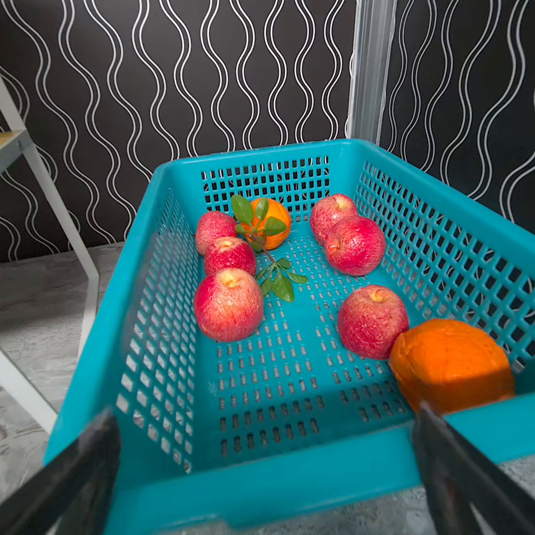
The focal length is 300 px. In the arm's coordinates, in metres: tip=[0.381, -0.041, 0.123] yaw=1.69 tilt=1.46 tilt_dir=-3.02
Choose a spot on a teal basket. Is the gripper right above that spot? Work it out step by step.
Teal basket: at (300, 415)
Where the gripper would land: (268, 452)
Offset right in the image ≈ 0.017 m
Offset up in the image ≈ 0.064 m
Image right, in the arm's axes = (cos(yaw), sin(yaw)) = (cos(1.69), sin(1.69)) = (-0.119, 0.993)
Image up, in the arm's axes = (-sin(yaw), cos(yaw)) = (-0.993, -0.119)
Move = offset right × image right + offset up × image up = 0.017 × (-0.119, 0.993) + 0.064 × (-0.993, -0.119) = (-0.066, 0.009) m
Goal = tip + move = (0.381, -0.041) + (-0.066, 0.009) = (0.315, -0.032) m
Length of the move = √((-0.066)² + 0.009²) = 0.067 m
Lined up (within 0.02 m)? 0.067 ≥ 0.02, so no
